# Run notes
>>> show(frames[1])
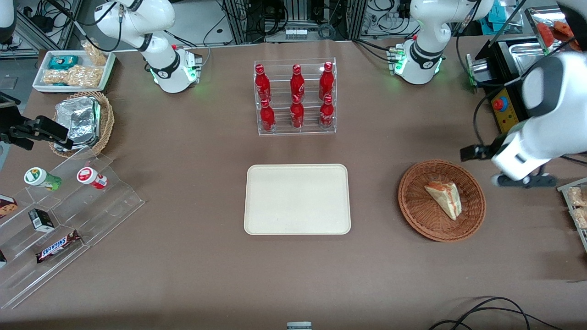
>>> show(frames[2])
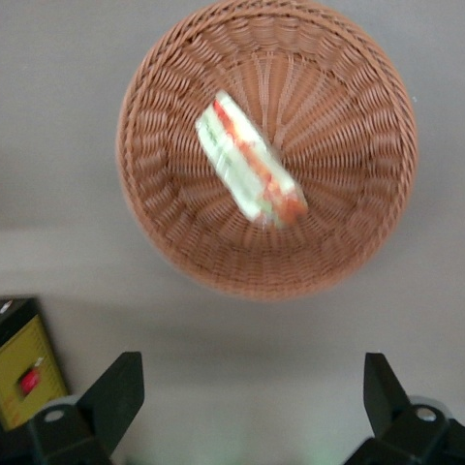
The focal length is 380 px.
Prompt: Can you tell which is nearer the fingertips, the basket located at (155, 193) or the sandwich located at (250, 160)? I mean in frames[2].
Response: sandwich

